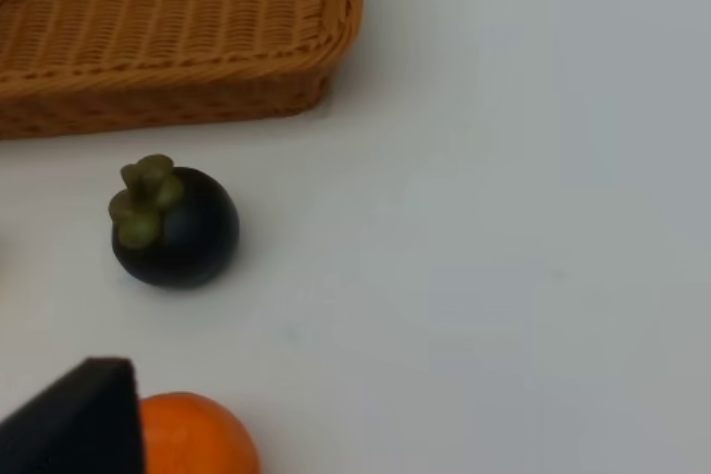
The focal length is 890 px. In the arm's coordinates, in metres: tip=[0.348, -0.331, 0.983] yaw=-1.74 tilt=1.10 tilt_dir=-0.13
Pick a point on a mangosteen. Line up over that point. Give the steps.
Mangosteen: at (175, 226)
Where the gripper would land: below the picture
Offset right in the picture ≈ -0.145 m
Offset up in the picture ≈ 0.212 m
Picture right, in the arm's axes = (cos(yaw), sin(yaw)) = (cos(-1.74), sin(-1.74)) = (-0.168, -0.986)
Picture up, in the arm's axes = (-sin(yaw), cos(yaw)) = (0.986, -0.168)
Move = offset right × picture right + offset up × picture up = -0.145 × (-0.168, -0.986) + 0.212 × (0.986, -0.168) = (0.233, 0.107) m
Goal = tip + move = (0.348, -0.331) + (0.233, 0.107) = (0.581, -0.224) m
Length of the move = √(0.233² + 0.107²) = 0.256 m
Lined up before moving (within 0.02 m)? 0.256 ≥ 0.02, so no
